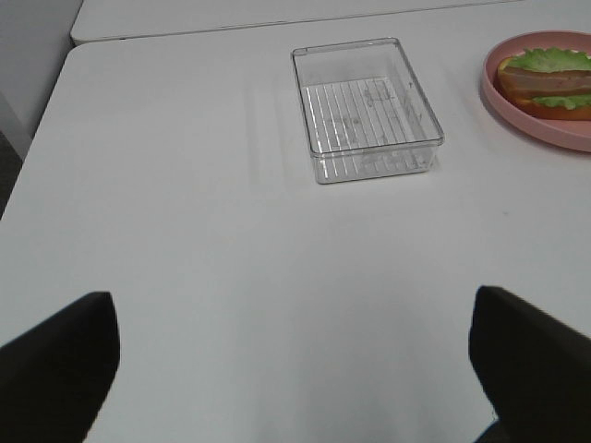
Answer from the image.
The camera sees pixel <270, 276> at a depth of 41.2 cm.
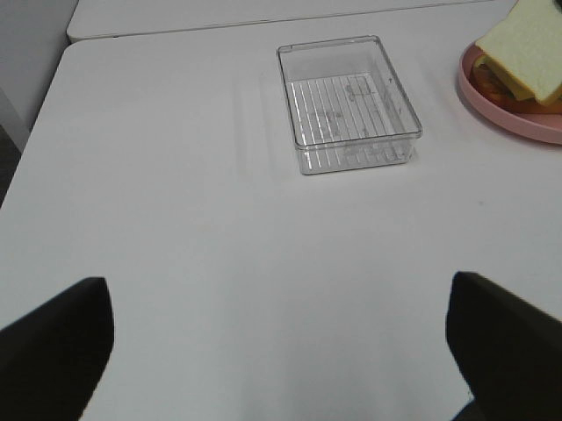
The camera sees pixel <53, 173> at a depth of 50.2 cm.
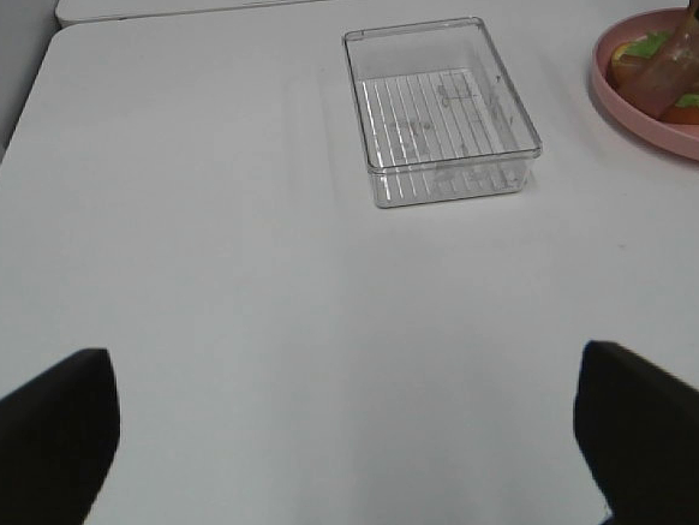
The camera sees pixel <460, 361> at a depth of 39.4 cm.
